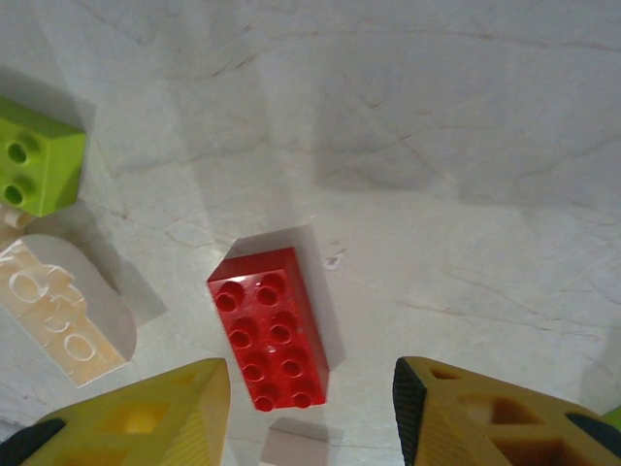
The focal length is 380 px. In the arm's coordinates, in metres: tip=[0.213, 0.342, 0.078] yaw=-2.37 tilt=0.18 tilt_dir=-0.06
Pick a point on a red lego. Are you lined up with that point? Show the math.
Red lego: at (269, 325)
Going straight down, the gripper lands at: (330, 270)
Error right in the image ~ -0.021 m
Error up in the image ~ -0.014 m
Image right, in the arm's axes = (cos(yaw), sin(yaw)) = (cos(-2.37), sin(-2.37)) = (-0.717, -0.697)
Image up, in the arm's axes = (-sin(yaw), cos(yaw)) = (0.697, -0.717)
Move = error right * image right + error up * image up = -0.021 * (-0.717, -0.697) + (-0.014) * (0.697, -0.717) = (0.005, 0.025) m
New position = tip + move = (0.213, 0.342) + (0.005, 0.025) = (0.218, 0.367) m
Length of the move = sqrt(0.005**2 + 0.025**2) = 0.025 m
Lined up (within 0.02 m)? 0.025 >= 0.02, so no
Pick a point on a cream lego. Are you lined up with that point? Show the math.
Cream lego: at (63, 311)
Going straight down, the gripper lands at: (330, 270)
Error right in the image ~ -0.108 m
Error up in the image ~ -0.015 m
Image right, in the arm's axes = (cos(yaw), sin(yaw)) = (cos(-2.37), sin(-2.37)) = (-0.717, -0.697)
Image up, in the arm's axes = (-sin(yaw), cos(yaw)) = (0.697, -0.717)
Move = error right * image right + error up * image up = -0.108 * (-0.717, -0.697) + (-0.015) * (0.697, -0.717) = (0.067, 0.086) m
New position = tip + move = (0.213, 0.342) + (0.067, 0.086) = (0.280, 0.428) m
Length of the move = sqrt(0.067**2 + 0.086**2) = 0.109 m
Lined up (within 0.02 m)? 0.109 >= 0.02, so no
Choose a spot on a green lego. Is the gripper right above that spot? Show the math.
Green lego: at (33, 160)
Going straight down, the gripper lands at: (330, 270)
Error right in the image ~ -0.101 m
Error up in the image ~ 0.047 m
Image right, in the arm's axes = (cos(yaw), sin(yaw)) = (cos(-2.37), sin(-2.37)) = (-0.717, -0.697)
Image up, in the arm's axes = (-sin(yaw), cos(yaw)) = (0.697, -0.717)
Move = error right * image right + error up * image up = -0.101 * (-0.717, -0.697) + 0.047 * (0.697, -0.717) = (0.105, 0.037) m
New position = tip + move = (0.213, 0.342) + (0.105, 0.037) = (0.318, 0.379) m
Length of the move = sqrt(0.105**2 + 0.037**2) = 0.111 m
Lined up (within 0.02 m)? 0.111 >= 0.02, so no
